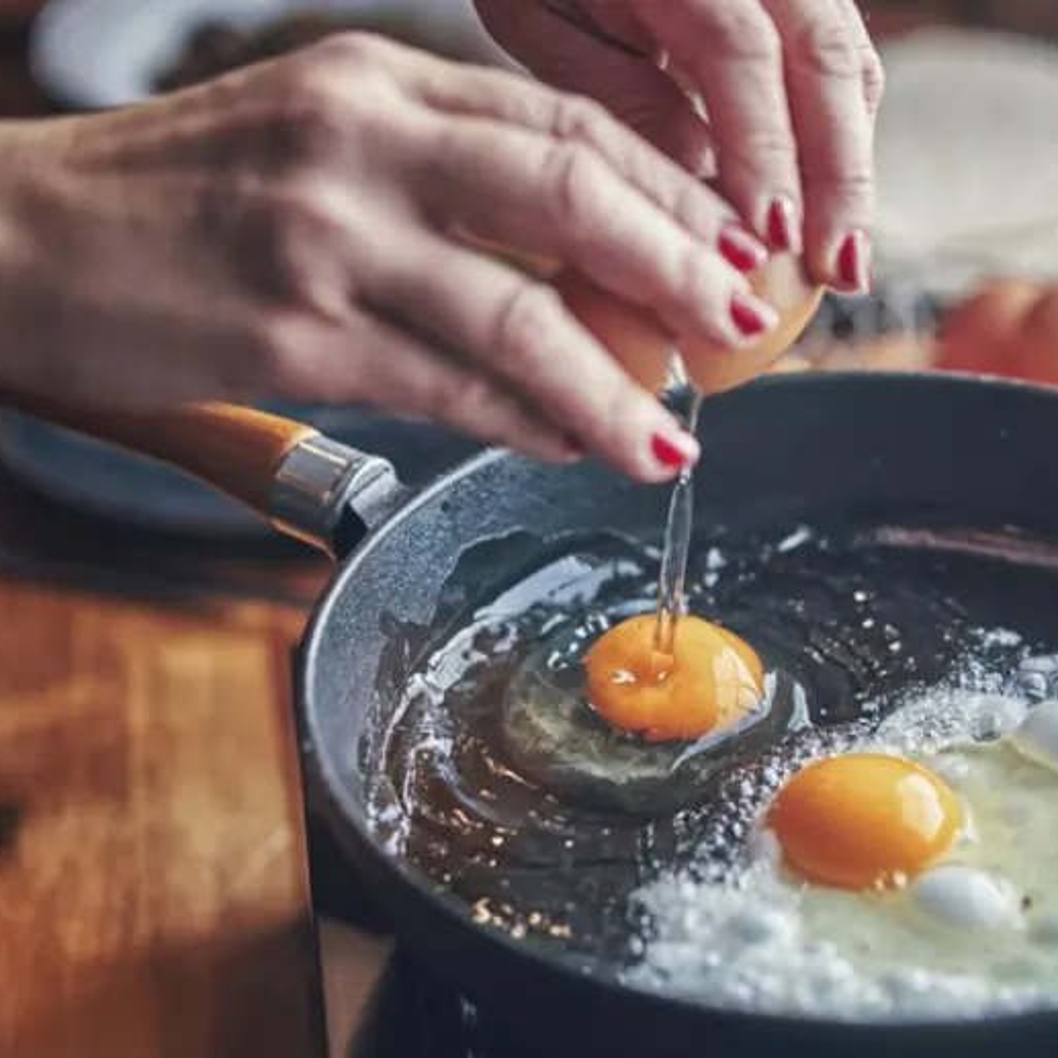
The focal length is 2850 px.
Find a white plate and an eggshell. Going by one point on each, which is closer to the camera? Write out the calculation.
White plate: at (1026, 164), depth ≈ 114.8 cm
Eggshell: at (698, 357), depth ≈ 65.7 cm
Depths: 65.7 < 114.8
Answer: eggshell
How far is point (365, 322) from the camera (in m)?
0.601
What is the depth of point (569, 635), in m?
0.762
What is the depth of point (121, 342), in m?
0.602
